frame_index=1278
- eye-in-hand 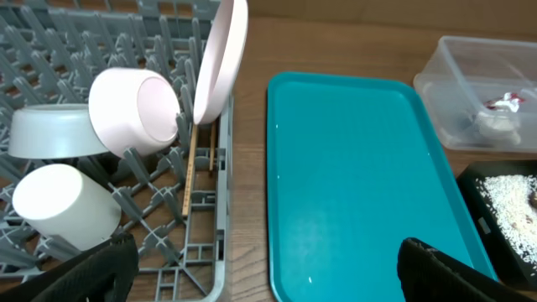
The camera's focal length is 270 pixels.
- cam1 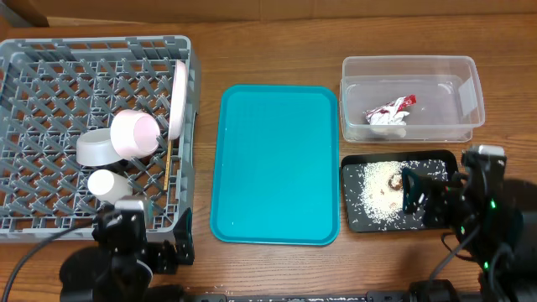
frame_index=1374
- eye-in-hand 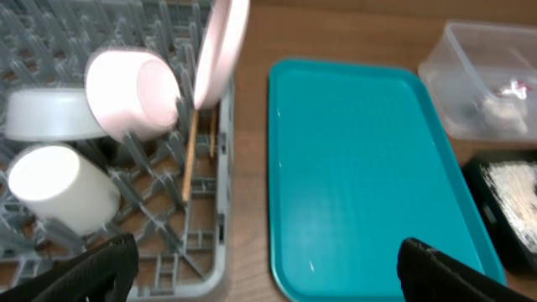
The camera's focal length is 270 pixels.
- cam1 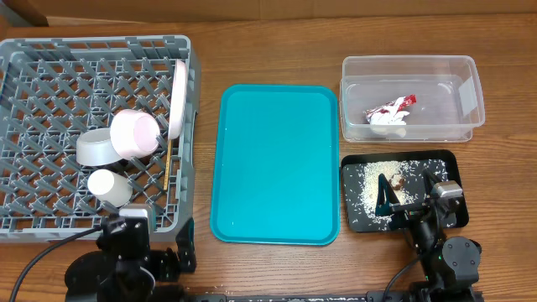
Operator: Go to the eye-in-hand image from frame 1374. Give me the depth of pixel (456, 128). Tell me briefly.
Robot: Pixel (456, 128) sits about 47.5 cm away.
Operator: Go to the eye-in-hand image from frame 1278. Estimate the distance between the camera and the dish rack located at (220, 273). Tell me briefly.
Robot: Its depth is about 25.4 cm.
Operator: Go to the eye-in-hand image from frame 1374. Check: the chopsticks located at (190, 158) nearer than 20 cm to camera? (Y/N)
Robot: N.
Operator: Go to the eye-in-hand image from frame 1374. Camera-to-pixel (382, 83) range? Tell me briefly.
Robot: Depth: 53.1 cm.
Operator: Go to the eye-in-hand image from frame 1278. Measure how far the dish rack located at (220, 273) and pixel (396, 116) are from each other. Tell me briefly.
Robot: 42.7 cm
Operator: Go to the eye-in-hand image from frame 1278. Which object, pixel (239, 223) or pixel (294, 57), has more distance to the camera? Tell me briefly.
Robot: Pixel (294, 57) is deeper.
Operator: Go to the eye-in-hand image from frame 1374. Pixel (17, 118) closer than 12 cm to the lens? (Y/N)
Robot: N.
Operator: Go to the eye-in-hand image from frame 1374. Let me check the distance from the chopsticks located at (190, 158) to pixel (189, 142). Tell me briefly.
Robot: Around 2.4 cm, point to point.
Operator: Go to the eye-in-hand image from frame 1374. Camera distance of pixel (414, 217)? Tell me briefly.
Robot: The camera is 38.9 cm from pixel (414, 217).
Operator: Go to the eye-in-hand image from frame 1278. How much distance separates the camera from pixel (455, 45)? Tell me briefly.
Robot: 50.1 cm or so.
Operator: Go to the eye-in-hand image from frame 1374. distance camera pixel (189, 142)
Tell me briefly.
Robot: Depth: 36.6 cm.
